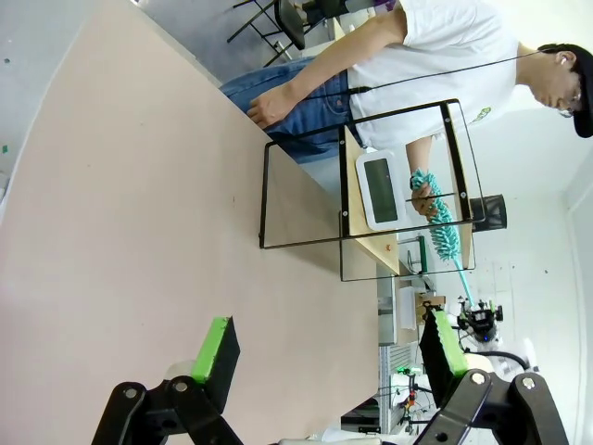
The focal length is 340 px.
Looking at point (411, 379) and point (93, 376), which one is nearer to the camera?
point (93, 376)

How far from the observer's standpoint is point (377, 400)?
1.974 meters

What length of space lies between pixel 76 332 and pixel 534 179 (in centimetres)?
378.2

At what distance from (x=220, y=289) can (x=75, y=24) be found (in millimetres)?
1197

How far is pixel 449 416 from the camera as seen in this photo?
2.73 inches

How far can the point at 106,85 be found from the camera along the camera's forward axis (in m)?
0.315

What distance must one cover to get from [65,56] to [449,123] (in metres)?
0.526

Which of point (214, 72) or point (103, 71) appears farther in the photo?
point (214, 72)

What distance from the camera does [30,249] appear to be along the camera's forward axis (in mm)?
227

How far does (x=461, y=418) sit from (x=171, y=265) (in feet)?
1.218

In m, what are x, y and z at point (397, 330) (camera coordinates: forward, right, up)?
(1.945, 0.621, -0.636)

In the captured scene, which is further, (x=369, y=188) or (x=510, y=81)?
(x=510, y=81)

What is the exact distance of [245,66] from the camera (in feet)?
6.124

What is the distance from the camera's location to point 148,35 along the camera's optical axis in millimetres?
374

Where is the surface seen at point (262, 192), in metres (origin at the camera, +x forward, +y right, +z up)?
(0.597, -0.061, 0.063)

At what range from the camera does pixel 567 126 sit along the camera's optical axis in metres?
2.071

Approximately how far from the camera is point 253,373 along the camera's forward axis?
49.3 centimetres

